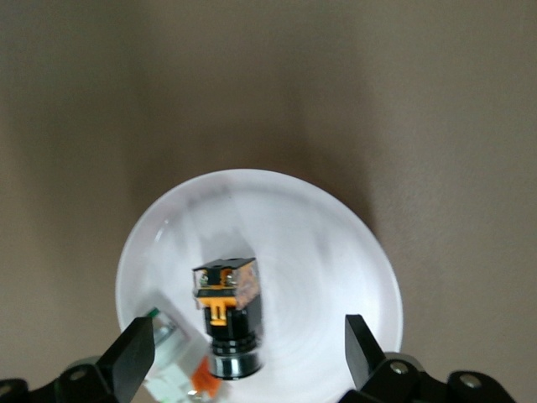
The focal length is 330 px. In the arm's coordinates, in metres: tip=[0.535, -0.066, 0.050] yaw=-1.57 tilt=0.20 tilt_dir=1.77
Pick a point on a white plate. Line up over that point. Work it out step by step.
White plate: pixel (336, 252)
Where the gripper would land: (269, 279)
Error right in the image ≈ 0.042 m
Error up in the image ≈ 0.022 m
Image right, in the arm's axes = (cos(yaw), sin(yaw)) = (cos(-1.57), sin(-1.57)) = (0.001, -1.000)
Image up, in the arm's axes = (-sin(yaw), cos(yaw)) = (1.000, 0.001)
Move = error right × image right + error up × image up = 0.042 × (0.001, -1.000) + 0.022 × (1.000, 0.001) = (0.022, -0.042) m
Target = tip + move = (0.535, -0.066) + (0.022, -0.042) = (0.557, -0.108) m
Length of the move = √(0.022² + (-0.042)²) = 0.047 m
Lined up before the move (within 0.02 m)? 0.047 ≥ 0.02, so no
